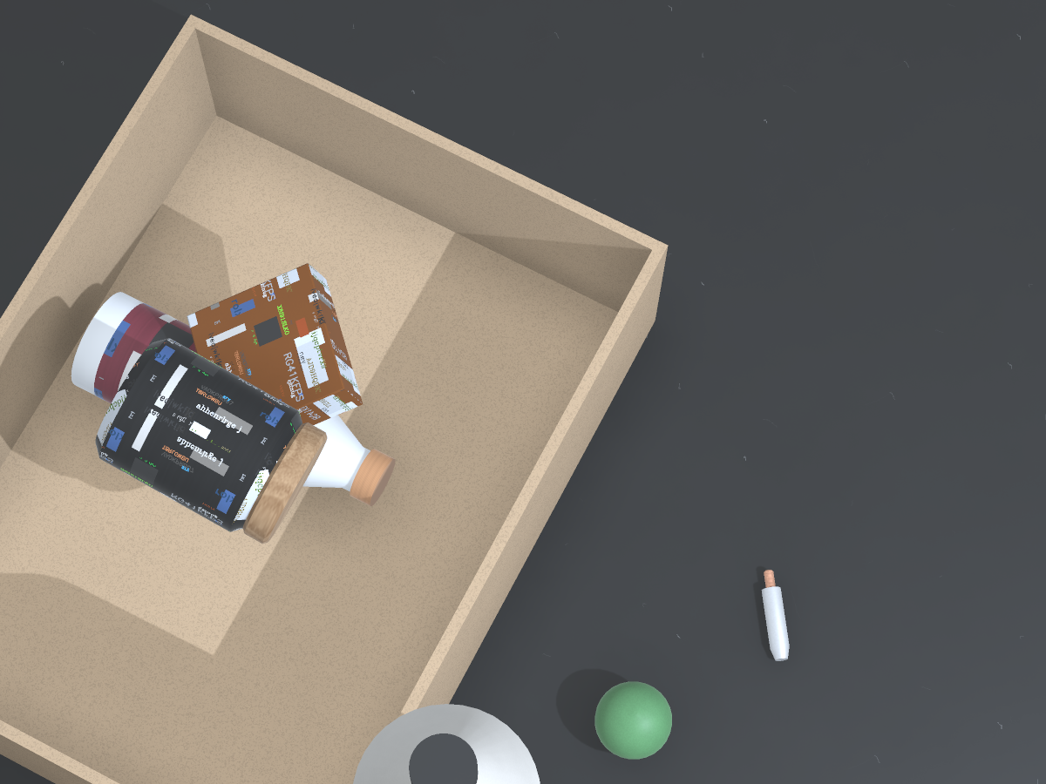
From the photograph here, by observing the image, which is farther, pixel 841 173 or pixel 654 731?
pixel 841 173

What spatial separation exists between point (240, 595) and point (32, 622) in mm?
118

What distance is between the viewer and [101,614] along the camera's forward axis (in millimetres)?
1449

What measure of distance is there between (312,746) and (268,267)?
0.944 ft

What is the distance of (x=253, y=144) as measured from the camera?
154.2 cm

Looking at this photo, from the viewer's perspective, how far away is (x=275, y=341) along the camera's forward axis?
4.607 feet

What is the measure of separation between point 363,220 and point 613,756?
35.2cm

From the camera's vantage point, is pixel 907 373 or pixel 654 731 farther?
pixel 907 373

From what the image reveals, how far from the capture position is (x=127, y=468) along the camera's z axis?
4.399 feet

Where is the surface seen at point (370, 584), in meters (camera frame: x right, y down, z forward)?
(-0.087, 0.109, 1.456)

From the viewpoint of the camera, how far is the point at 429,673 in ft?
4.334

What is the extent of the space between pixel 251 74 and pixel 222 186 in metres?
0.098

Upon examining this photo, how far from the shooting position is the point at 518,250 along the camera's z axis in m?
1.500

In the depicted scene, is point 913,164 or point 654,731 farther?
point 913,164

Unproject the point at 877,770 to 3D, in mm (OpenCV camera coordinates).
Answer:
(198, 211, 1428)

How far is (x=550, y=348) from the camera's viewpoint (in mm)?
1502

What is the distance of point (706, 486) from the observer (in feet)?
4.854
